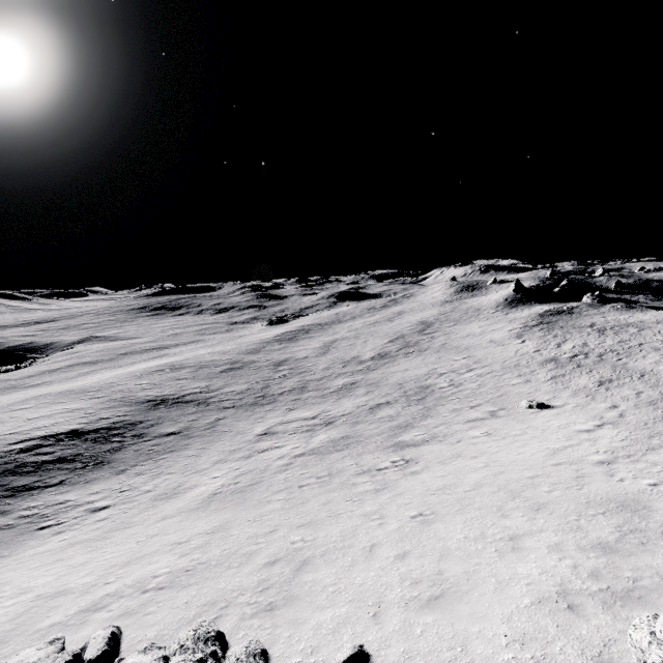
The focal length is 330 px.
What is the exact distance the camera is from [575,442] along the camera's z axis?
1681 cm

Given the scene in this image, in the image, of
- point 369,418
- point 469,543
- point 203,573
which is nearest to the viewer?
point 469,543

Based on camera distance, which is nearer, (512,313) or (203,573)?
(203,573)

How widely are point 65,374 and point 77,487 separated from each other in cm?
6118

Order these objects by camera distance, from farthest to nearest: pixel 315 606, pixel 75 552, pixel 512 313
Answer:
pixel 512 313 > pixel 75 552 > pixel 315 606

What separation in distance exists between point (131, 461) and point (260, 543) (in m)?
16.5

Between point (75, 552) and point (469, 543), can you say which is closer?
point (469, 543)

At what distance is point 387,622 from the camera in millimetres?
7539

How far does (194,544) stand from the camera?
1281cm

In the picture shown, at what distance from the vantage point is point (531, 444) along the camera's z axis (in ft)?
57.3

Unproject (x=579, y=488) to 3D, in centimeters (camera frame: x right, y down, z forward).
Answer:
(914, 578, 1221)

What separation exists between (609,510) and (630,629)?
591cm

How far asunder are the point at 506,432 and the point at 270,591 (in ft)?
53.5

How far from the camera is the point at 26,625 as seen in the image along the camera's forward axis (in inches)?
386

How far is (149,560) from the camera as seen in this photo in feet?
40.0

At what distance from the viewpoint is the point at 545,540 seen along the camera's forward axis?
31.0ft

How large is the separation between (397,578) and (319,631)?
244 cm

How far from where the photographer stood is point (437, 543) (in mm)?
10188

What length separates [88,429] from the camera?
93.8ft

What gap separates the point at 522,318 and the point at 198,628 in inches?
2385

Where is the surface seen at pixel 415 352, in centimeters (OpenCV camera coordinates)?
(1197, 301, 4700)

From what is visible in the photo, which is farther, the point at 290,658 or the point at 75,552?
the point at 75,552

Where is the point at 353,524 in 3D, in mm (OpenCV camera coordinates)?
(821, 7121, 12219)
